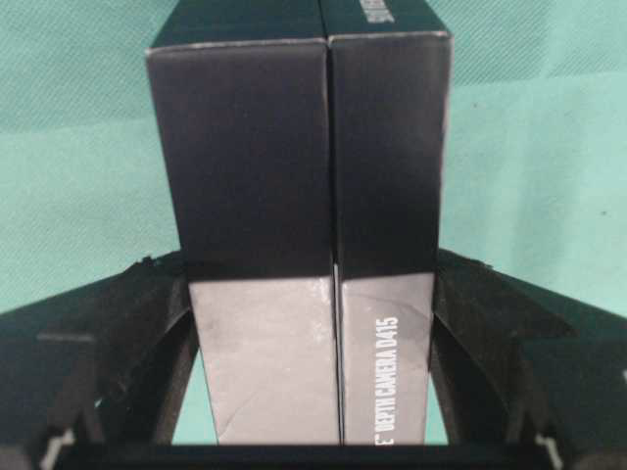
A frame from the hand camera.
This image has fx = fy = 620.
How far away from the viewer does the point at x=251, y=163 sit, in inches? Roughly 4.4 in
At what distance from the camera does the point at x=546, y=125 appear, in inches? Roughly 8.7 in
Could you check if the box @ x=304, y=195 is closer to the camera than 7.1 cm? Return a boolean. False
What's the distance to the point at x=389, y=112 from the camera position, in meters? Roughly 0.108 m
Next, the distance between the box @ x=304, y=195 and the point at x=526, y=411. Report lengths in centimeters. Roughly 5.3 cm
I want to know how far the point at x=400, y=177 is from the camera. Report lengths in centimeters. Roughly 11.6 cm
